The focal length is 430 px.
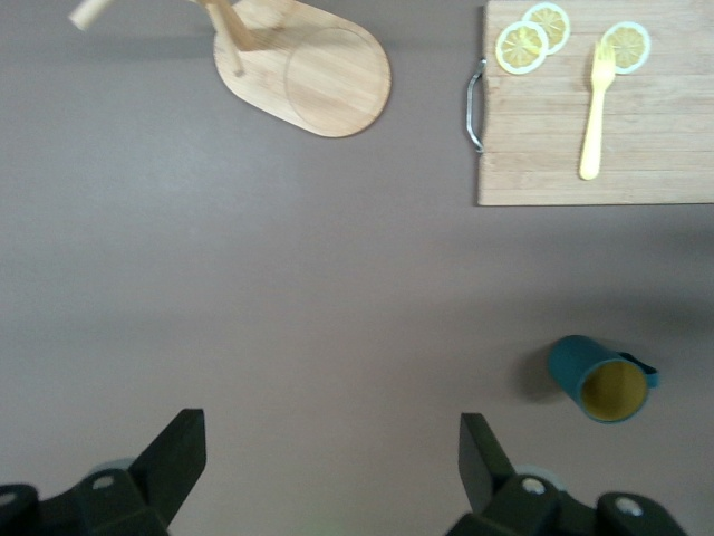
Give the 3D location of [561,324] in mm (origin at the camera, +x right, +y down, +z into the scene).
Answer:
(274, 70, 587)

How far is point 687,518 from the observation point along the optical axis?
0.636m

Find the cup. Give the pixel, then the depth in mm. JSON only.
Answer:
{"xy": [601, 379], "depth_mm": 570}

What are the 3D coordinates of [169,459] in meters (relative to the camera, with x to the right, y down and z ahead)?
(-0.056, 0.054, 0.124)

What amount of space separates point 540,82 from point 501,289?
0.858 feet

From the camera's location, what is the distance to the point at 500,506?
3.94 inches

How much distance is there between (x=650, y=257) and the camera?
57.1 cm

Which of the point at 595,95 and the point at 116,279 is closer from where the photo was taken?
the point at 595,95

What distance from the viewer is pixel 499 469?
0.115 meters

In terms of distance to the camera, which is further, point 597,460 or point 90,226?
point 597,460

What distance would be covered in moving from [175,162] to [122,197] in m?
0.086

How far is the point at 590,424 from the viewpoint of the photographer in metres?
0.613

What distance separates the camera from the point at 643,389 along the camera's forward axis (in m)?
0.511

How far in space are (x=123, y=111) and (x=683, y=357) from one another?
817 millimetres

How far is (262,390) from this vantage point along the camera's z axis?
604mm

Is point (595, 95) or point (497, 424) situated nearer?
point (595, 95)

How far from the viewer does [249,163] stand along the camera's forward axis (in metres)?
0.552

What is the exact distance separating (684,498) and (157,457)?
0.789 meters
